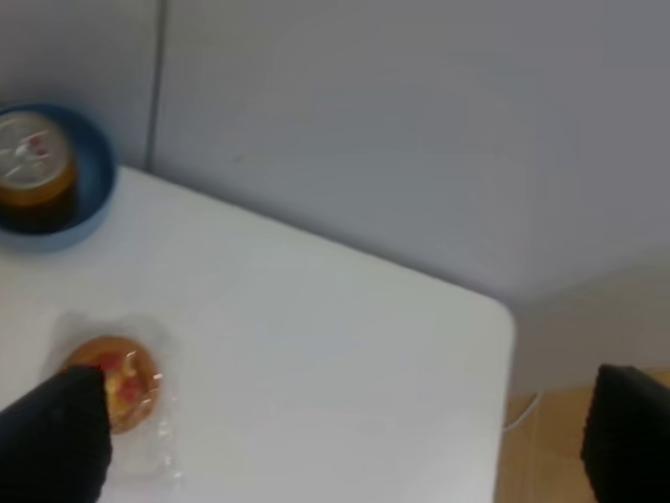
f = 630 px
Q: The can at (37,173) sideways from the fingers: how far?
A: Just about 21.6cm to the left.
